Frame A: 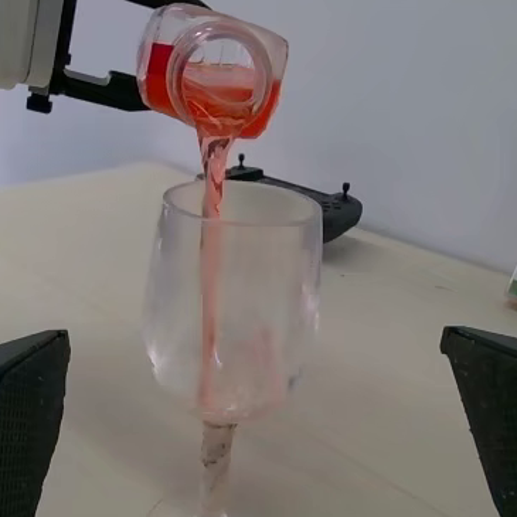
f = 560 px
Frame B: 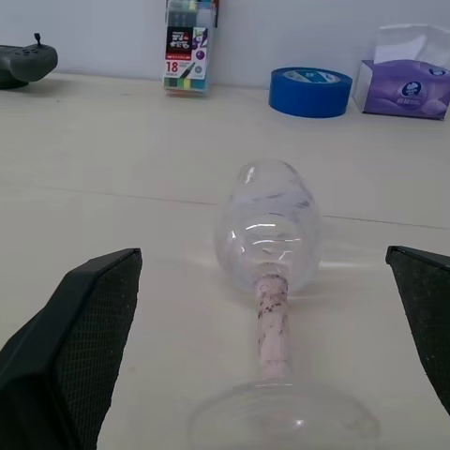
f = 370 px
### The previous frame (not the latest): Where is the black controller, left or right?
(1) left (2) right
2

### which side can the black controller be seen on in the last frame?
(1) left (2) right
1

